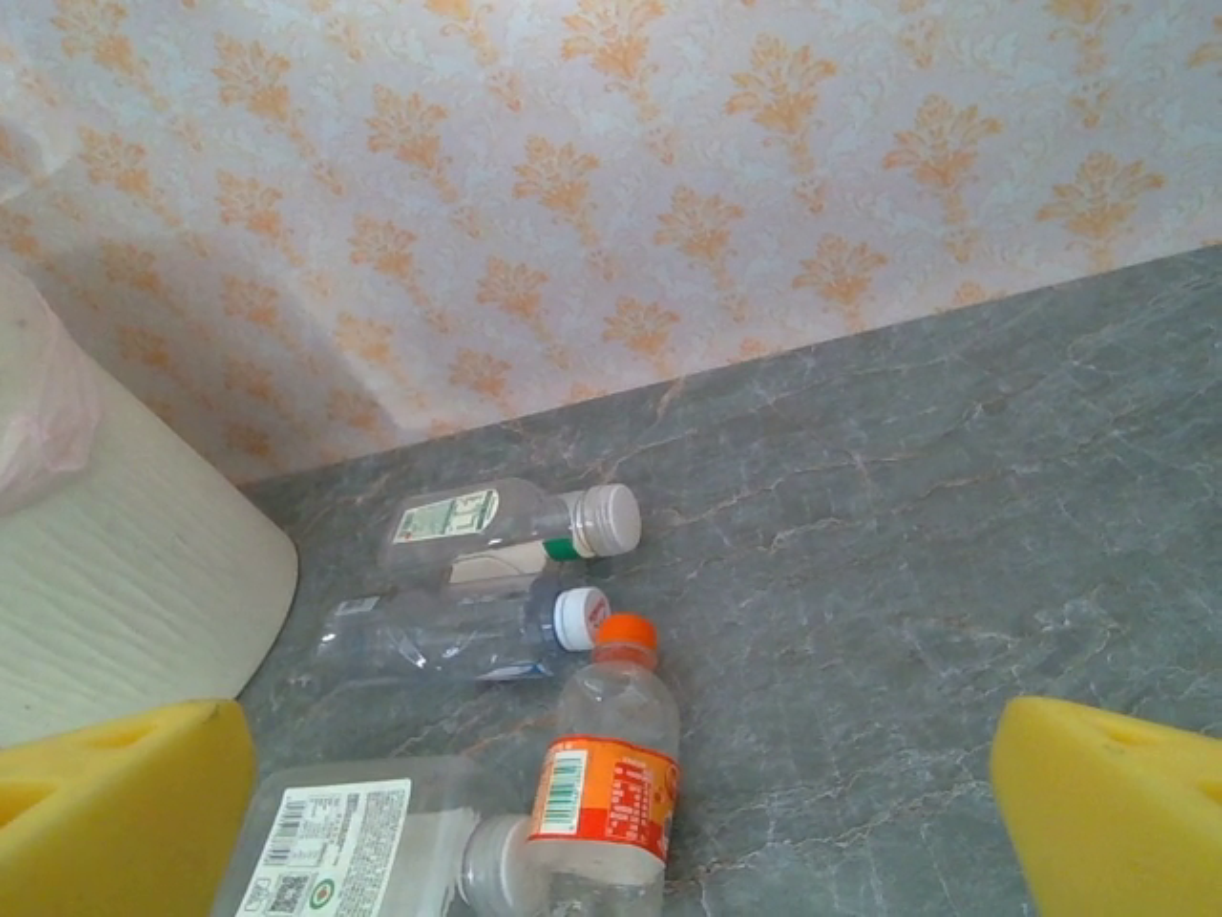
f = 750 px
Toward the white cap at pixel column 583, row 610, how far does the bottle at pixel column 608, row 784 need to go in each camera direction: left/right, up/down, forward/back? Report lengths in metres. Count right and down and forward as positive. -0.014, -0.053, +0.082
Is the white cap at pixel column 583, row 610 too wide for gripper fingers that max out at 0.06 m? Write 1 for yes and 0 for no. 0
